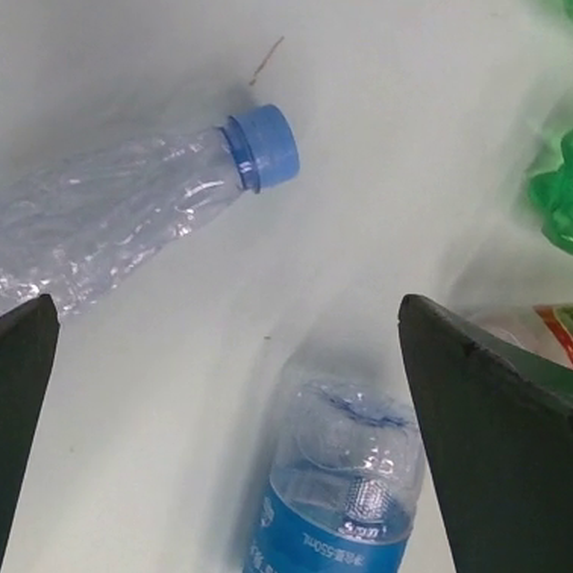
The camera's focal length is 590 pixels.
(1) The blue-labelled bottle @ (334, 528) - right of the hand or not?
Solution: yes
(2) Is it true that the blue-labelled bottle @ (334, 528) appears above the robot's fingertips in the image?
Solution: No.
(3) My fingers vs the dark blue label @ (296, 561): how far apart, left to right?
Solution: My estimate is 2.6 centimetres right.
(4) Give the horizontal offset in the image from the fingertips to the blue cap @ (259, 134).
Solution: My estimate is 1.3 centimetres right.
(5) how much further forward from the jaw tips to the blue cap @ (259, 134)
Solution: Still 9.9 centimetres.
